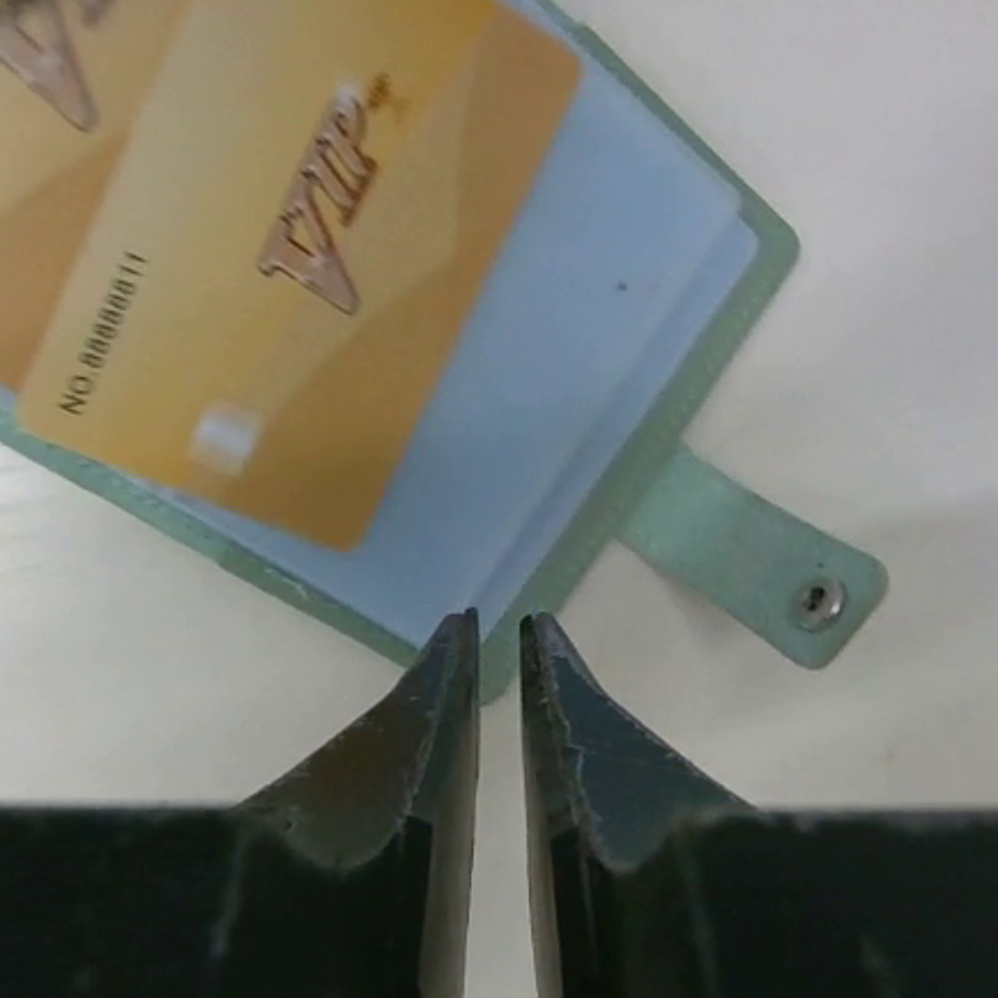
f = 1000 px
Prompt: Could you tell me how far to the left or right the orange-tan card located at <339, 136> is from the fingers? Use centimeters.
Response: Left by 2.3 cm.

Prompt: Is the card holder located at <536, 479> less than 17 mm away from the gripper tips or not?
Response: No.

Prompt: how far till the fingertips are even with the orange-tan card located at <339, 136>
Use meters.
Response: 0.051 m.

